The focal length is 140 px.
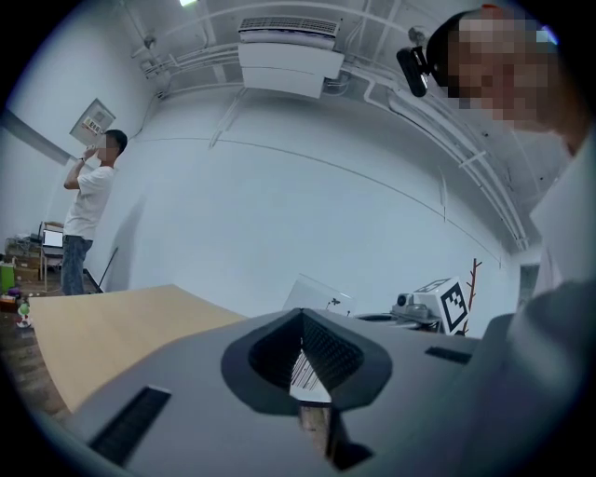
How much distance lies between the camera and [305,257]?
3.269 ft

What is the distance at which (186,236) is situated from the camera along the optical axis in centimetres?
95.6

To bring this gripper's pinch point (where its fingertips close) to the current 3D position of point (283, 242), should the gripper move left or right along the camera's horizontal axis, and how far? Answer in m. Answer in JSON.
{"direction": "left", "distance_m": 0.122}

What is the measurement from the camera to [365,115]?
128.5 centimetres

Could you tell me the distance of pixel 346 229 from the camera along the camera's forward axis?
1.046 meters

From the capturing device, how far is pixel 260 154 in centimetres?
109.0

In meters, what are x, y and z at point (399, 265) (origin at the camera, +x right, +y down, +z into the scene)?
(0.856, 0.222, 1.039)

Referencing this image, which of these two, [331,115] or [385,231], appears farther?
[331,115]

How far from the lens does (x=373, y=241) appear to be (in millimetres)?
1049

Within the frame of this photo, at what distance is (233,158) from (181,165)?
1.869ft

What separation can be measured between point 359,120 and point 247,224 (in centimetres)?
167.4

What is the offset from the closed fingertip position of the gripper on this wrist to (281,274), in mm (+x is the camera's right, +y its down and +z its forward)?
(-133, 197, 860)

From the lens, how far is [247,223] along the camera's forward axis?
39.46 inches

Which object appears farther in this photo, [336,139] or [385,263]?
[336,139]

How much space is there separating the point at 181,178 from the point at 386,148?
2076 millimetres

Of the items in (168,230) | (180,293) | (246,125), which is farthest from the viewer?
(246,125)

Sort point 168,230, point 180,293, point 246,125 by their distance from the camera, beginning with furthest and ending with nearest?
point 246,125 → point 168,230 → point 180,293

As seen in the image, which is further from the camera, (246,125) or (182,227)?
(246,125)

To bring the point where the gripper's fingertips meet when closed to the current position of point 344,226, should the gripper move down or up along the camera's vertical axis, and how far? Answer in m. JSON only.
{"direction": "up", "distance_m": 0.147}

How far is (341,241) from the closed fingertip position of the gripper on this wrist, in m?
0.970

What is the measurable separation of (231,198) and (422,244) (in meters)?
1.739

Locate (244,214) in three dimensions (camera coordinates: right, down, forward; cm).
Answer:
(-41.3, -18.3, 100.9)

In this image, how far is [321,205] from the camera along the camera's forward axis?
1.058m

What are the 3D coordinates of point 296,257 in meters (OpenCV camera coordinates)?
(-0.020, 0.133, 0.992)

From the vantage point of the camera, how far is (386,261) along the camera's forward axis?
1.035 meters

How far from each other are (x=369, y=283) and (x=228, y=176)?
1429 millimetres

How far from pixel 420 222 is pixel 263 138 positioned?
1698 millimetres
